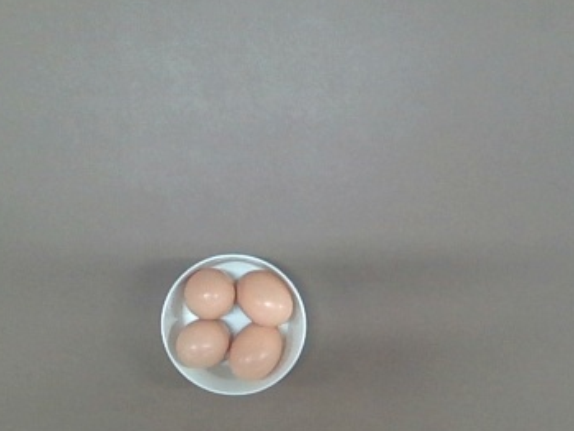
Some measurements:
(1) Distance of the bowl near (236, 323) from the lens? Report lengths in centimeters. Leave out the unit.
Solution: 54.5
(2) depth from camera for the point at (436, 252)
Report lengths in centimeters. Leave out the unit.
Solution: 56.4
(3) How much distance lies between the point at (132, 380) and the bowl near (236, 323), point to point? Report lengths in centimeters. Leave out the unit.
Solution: 11.4
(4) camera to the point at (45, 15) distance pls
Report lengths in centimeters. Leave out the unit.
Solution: 53.7
